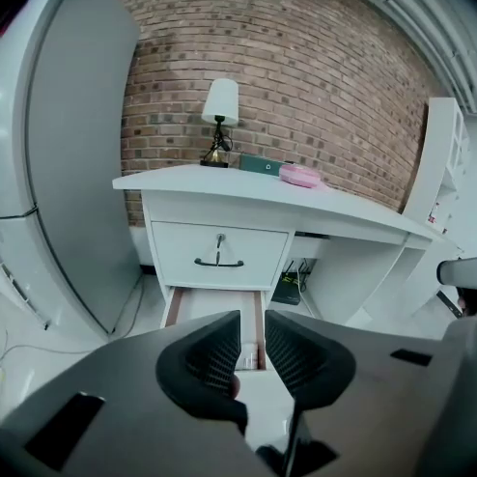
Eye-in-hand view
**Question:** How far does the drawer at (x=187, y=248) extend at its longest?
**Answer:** Approx. 31.9 cm

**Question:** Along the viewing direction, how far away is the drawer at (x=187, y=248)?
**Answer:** Approx. 33.2 cm

